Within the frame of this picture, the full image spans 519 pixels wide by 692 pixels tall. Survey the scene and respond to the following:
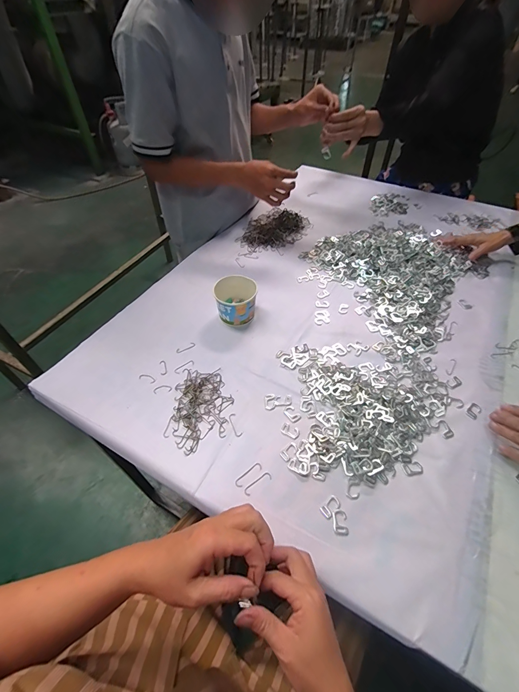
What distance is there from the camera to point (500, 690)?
0.33 meters

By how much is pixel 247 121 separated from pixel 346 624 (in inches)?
44.84

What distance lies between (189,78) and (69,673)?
3.028ft

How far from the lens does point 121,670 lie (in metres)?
0.32

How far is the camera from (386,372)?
0.60 metres

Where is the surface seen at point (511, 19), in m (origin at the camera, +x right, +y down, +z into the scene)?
(1.245, -1.613, 1.541)

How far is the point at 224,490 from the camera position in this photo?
46.9 cm

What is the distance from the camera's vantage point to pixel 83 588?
0.956 feet

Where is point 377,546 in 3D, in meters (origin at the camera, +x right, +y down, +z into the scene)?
(0.159, 0.270, 0.419)

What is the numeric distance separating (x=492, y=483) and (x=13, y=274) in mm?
2668

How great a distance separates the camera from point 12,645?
270 mm

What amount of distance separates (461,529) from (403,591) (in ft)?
0.39

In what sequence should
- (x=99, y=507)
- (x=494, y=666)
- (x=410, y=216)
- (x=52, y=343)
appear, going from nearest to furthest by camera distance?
(x=494, y=666), (x=410, y=216), (x=99, y=507), (x=52, y=343)

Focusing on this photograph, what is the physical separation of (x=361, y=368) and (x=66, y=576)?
52.5cm

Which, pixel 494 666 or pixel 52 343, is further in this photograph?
pixel 52 343

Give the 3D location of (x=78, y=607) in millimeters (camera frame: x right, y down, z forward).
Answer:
(-166, 240, 286)

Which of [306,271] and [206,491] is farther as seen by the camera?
[306,271]

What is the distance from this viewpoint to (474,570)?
0.40 metres

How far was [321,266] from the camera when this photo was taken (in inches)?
32.48

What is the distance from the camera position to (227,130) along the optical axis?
2.472 ft

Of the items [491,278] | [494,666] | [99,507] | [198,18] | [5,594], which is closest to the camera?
[5,594]

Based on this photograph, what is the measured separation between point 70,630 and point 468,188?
4.976 feet

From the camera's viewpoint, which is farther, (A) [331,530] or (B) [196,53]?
(B) [196,53]
